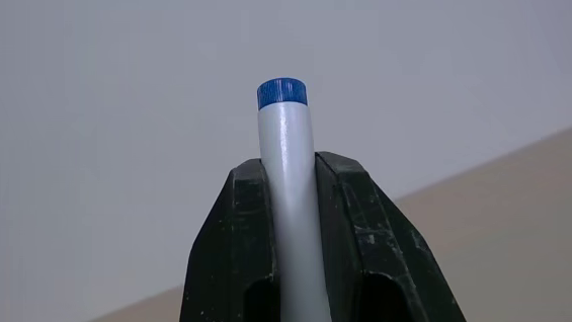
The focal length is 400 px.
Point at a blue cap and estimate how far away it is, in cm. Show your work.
Position in the image: (276, 90)
Edges: (257, 94), (305, 90)
Span in pixels = sqrt((305 - 257)^2 + (94 - 90)^2) = 48 px
Real span ≈ 1.3 cm
Depth = focal length * real span / span in pixels = 400 * 1.3 / 48 = 10.8 cm
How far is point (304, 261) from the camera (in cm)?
8.1
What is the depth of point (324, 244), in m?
0.081
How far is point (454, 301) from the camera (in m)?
0.061
